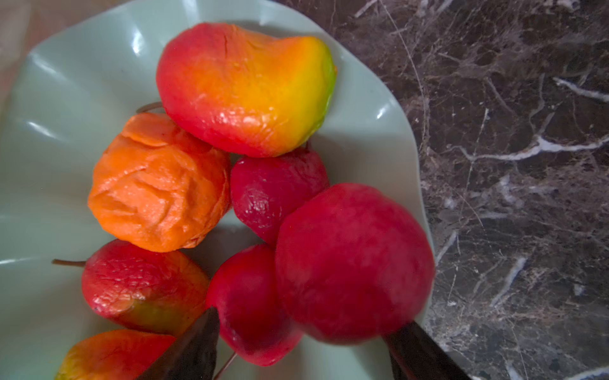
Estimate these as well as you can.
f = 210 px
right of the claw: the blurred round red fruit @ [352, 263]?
Yep
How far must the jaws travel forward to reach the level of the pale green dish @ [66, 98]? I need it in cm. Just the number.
6.0
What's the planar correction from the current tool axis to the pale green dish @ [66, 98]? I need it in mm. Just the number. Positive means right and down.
-127, -80
